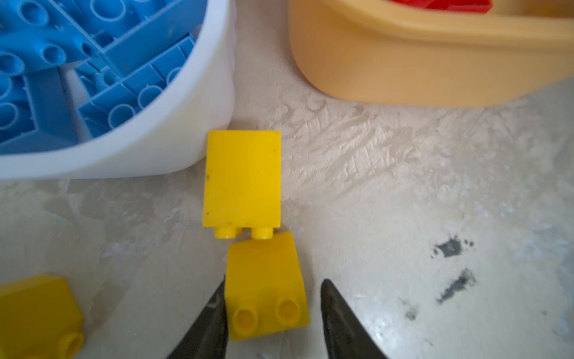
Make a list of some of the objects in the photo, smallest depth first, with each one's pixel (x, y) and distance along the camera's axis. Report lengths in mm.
- orange plastic bin: [382, 51], 70 mm
- blue toy block: [114, 100], 100 mm

